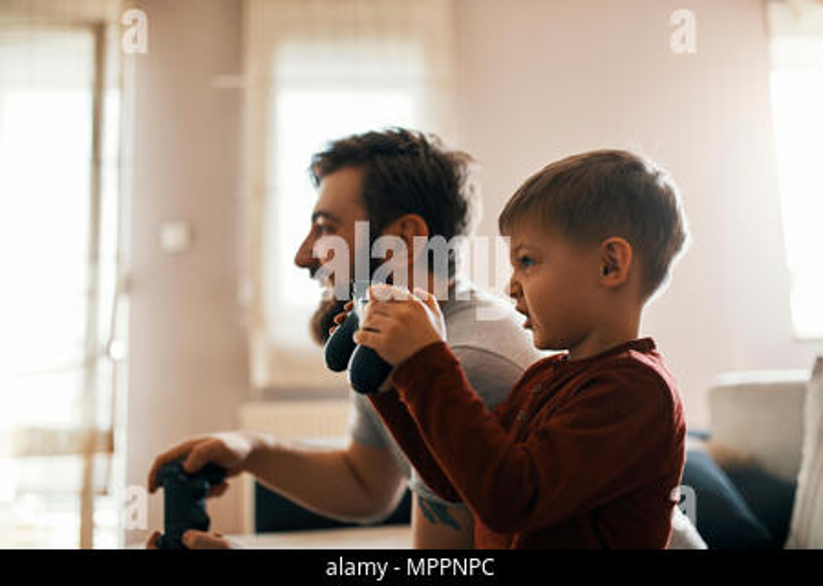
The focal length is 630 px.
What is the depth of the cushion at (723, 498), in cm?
124.8
